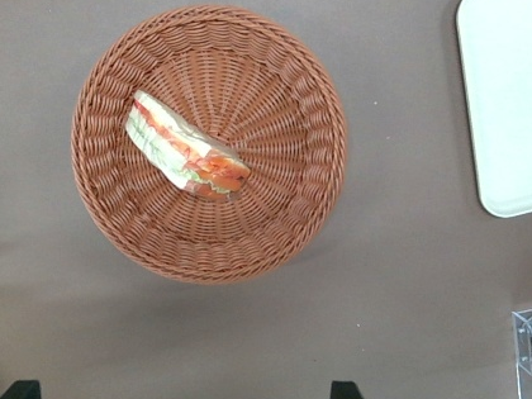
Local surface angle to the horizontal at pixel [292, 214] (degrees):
49°
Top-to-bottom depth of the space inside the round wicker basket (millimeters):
43 millimeters
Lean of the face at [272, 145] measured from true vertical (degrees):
88°
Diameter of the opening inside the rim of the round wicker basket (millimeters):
274 millimeters
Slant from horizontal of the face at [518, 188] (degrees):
1°
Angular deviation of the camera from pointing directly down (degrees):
11°
